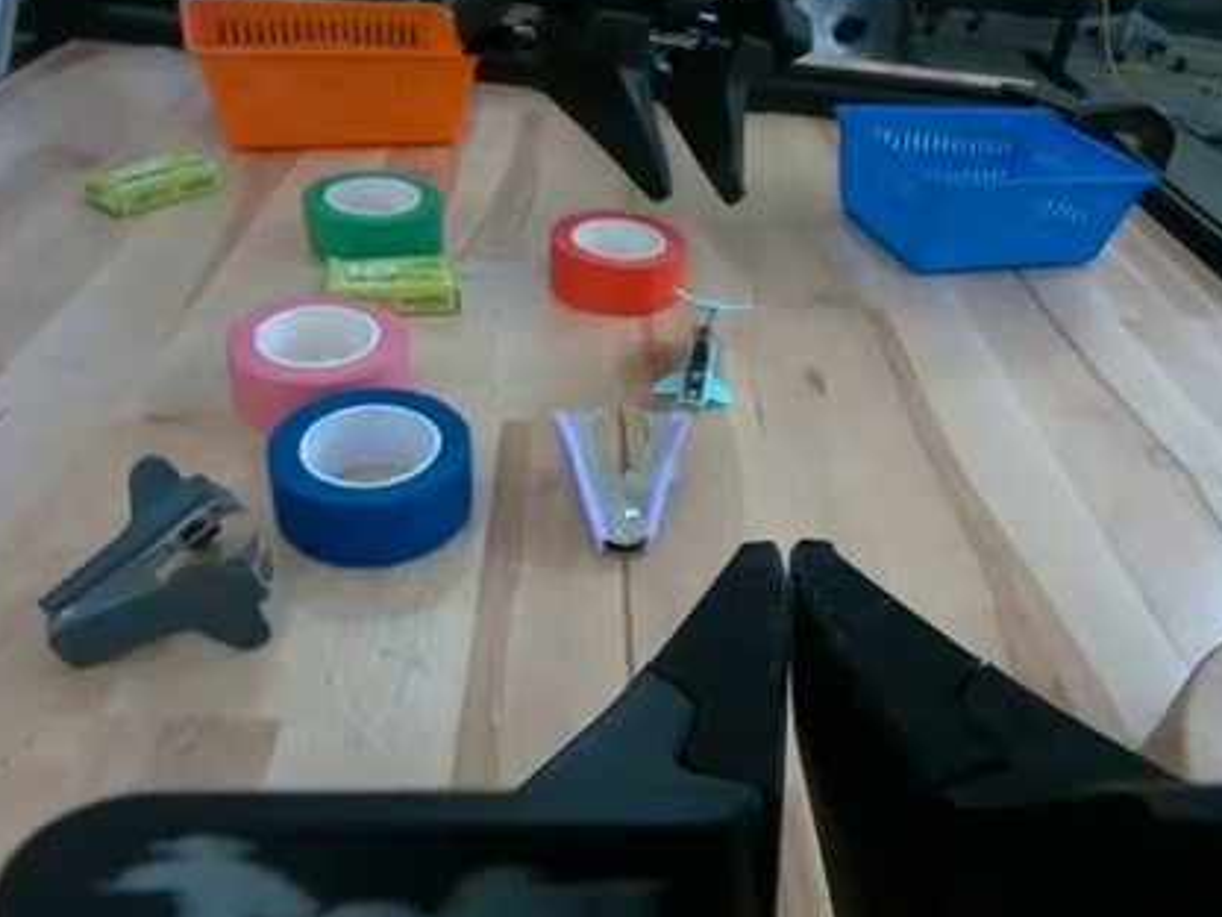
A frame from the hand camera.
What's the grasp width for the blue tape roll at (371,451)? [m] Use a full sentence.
The blue tape roll at (371,451) measures 0.056 m across.
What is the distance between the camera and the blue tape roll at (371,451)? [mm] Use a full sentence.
From where the picture was taken, the blue tape roll at (371,451) is about 300 mm away.
